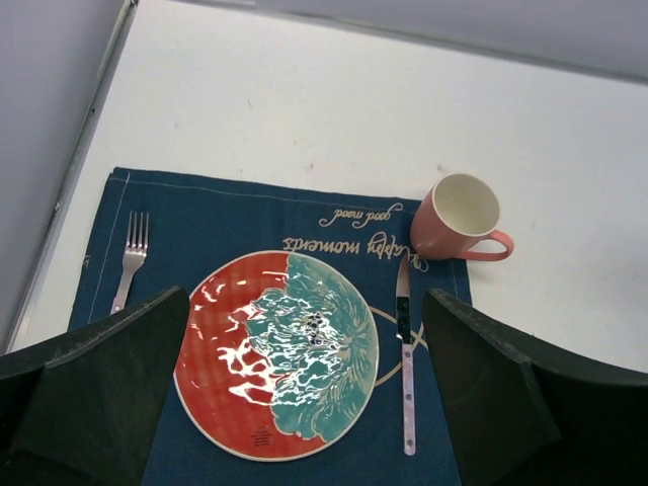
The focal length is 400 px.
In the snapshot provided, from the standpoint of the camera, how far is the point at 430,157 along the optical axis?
0.58m

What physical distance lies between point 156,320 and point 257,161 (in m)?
0.43

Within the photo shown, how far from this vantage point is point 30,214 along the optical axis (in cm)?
45.9

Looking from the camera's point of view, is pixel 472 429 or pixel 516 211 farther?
pixel 516 211

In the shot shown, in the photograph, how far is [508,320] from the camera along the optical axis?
19.39 inches

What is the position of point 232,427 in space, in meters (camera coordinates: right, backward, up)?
(-0.084, -0.380, -0.172)

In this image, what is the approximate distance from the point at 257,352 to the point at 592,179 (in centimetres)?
57.2

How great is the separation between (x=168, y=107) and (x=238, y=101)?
96 mm

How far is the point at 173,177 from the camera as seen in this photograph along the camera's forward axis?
1.632 ft

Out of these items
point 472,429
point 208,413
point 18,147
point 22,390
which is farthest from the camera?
point 18,147

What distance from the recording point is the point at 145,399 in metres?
0.11

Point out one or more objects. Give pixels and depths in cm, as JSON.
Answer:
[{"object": "fork", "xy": [130, 258], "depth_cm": 44.8}, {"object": "plate", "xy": [275, 354], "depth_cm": 42.4}]

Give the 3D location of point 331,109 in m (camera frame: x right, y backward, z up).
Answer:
(0.018, -0.585, 0.207)

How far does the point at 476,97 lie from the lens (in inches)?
25.35

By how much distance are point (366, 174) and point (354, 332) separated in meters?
0.23

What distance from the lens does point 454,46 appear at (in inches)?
27.10

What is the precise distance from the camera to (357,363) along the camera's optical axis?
42.3 centimetres

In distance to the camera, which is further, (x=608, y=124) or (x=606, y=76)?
(x=606, y=76)
